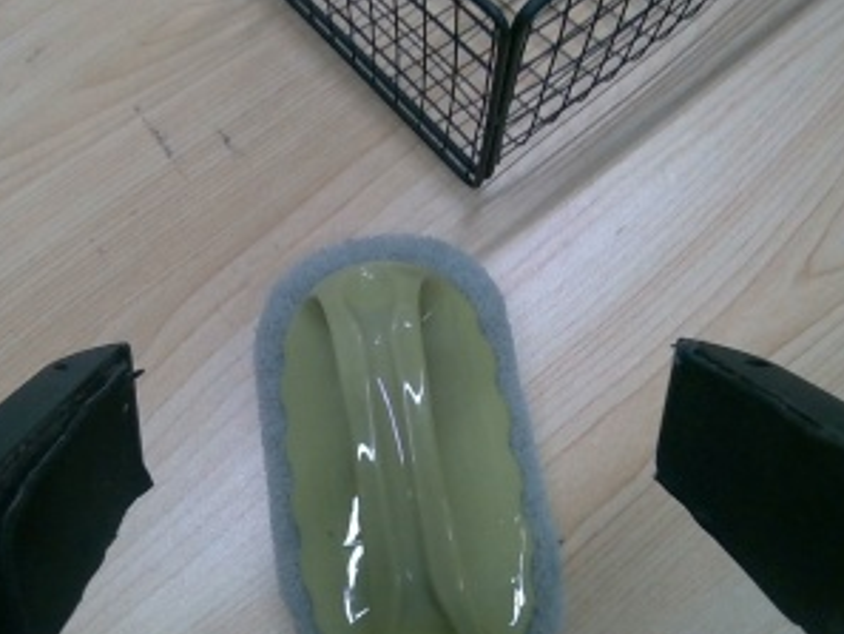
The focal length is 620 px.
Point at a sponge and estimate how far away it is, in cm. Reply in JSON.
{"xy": [407, 510], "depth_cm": 15.3}
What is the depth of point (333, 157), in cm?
23.0
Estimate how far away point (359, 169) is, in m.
0.227
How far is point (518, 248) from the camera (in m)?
0.211
